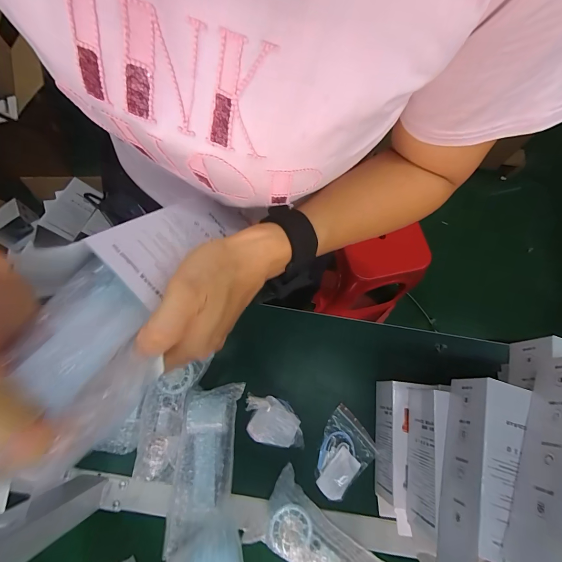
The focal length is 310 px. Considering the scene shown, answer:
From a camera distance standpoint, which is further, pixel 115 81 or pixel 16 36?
pixel 16 36

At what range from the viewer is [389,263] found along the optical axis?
0.927 m

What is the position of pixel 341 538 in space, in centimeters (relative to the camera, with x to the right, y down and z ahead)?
(8.1, 34.0, 41.1)

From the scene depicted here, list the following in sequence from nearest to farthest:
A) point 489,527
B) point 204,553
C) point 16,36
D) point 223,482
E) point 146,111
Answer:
point 146,111
point 489,527
point 204,553
point 223,482
point 16,36

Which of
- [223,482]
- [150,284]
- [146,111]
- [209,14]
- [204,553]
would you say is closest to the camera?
[209,14]

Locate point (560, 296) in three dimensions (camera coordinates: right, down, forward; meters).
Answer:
(1.554, 0.086, 1.685)

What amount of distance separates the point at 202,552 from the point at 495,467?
12.88 inches

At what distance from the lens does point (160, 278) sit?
21.8 cm

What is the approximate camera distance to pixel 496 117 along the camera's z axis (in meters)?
0.215

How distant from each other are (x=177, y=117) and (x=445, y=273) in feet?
3.962

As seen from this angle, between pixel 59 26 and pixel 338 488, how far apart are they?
571 mm

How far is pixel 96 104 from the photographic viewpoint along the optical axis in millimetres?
182

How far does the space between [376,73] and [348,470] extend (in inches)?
20.20

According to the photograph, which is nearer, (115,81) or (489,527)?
(115,81)

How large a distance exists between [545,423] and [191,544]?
1.383 feet

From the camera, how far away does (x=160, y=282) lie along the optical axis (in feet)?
0.710

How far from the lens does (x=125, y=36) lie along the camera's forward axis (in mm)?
151

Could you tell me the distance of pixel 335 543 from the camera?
0.399m

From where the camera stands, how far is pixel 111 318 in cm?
19.8

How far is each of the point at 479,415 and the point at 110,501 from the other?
1.638 feet

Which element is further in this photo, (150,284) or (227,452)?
(227,452)

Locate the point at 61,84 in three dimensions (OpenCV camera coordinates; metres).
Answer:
(-0.132, -0.119, 0.182)

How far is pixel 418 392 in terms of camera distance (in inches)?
18.17
